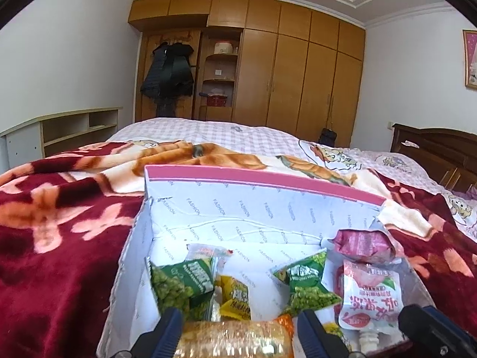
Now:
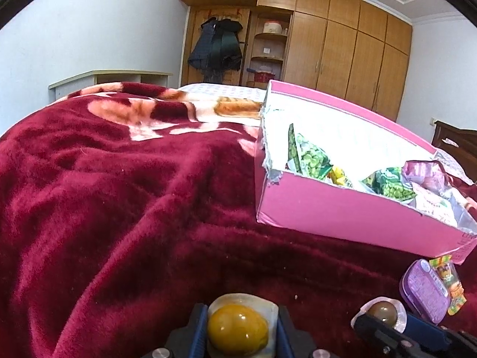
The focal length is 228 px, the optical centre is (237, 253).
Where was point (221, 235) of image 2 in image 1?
out of view
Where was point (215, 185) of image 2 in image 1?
[87, 335]
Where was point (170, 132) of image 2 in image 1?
[72, 229]
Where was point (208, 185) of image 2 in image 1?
[79, 338]
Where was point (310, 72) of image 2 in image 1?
[262, 91]
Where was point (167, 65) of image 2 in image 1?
[118, 97]
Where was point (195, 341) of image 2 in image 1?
out of view
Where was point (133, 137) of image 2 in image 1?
[35, 246]
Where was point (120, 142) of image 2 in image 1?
[20, 259]
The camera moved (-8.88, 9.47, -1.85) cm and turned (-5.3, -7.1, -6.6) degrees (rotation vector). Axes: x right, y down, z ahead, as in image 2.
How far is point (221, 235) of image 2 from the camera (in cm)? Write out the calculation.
Same point in image 1: out of view, so can't triangulate
Depth by eye ~ 15.7 cm
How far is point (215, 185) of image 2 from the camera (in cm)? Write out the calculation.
Same point in image 1: (87, 335)
Lens distortion: too large to triangulate
Depth by eye ~ 18.3 cm
